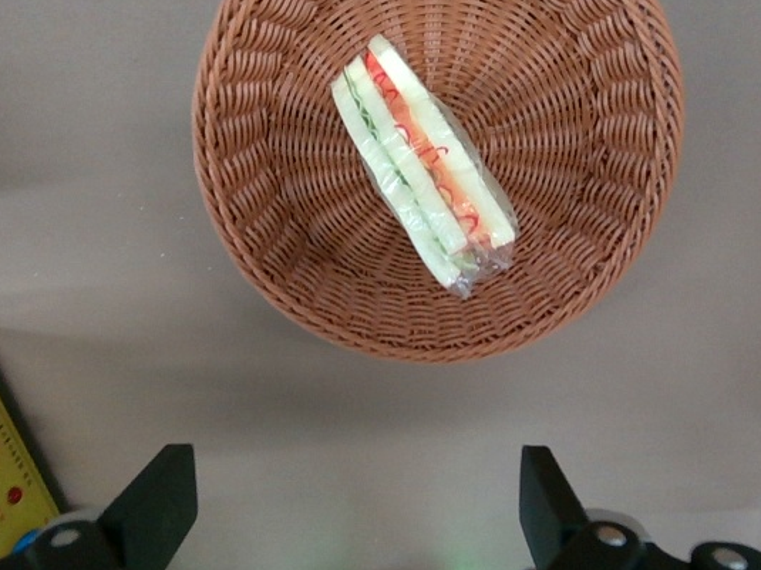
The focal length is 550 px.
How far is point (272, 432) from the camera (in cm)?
49.8
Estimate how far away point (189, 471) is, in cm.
14.3
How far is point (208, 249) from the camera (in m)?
0.418
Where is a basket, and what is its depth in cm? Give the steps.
Pixel: (534, 27)
Endpoints: (195, 144), (679, 144)
Size in the image = 679 − 195 = 484 px
Physical size ≈ 28.8 cm
Depth = focal length × physical size ÷ size in the image = 550 × 28.8 ÷ 484 = 32.7 cm
